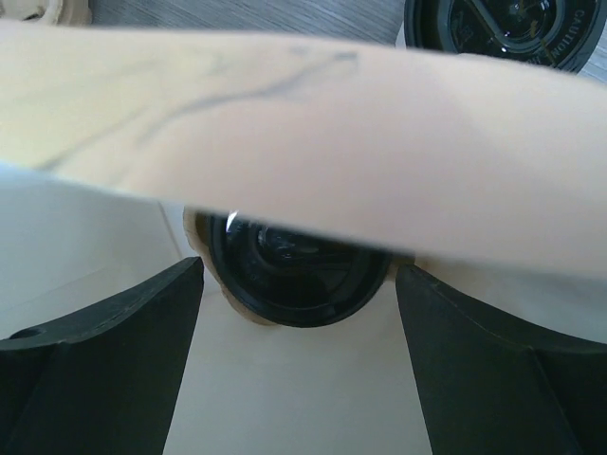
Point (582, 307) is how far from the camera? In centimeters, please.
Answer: 32.0 cm
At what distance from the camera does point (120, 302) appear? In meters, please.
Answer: 0.096 m
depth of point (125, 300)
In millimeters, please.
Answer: 98 mm
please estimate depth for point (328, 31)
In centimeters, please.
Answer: 27.1 cm
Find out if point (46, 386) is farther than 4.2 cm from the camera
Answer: yes
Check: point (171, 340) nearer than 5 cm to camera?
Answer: no
